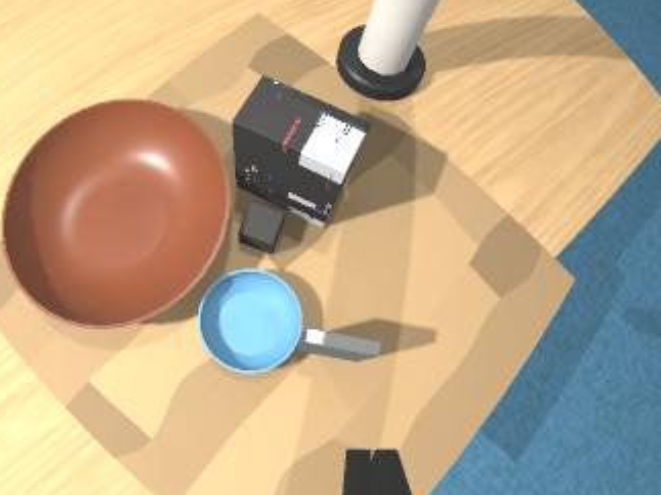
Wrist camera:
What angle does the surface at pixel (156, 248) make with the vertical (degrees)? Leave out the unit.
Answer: 87
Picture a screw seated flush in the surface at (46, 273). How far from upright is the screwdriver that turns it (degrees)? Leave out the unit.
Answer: 42
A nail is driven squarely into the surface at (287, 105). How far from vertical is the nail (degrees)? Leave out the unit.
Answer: 0
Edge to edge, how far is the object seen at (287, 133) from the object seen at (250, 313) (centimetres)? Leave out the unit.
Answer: 6.1
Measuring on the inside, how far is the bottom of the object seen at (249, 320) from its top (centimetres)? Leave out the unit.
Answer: 1.8
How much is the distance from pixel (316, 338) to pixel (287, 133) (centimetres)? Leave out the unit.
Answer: 13.6
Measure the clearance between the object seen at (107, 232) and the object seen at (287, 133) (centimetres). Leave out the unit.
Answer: 0.8
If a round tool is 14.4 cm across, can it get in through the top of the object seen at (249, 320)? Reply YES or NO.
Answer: NO
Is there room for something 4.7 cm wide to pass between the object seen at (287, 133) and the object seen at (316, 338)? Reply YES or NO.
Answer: YES
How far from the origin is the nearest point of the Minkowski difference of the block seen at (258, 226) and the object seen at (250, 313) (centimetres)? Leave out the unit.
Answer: 2.1
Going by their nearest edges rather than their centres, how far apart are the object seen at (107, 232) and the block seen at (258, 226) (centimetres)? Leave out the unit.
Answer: 1.3
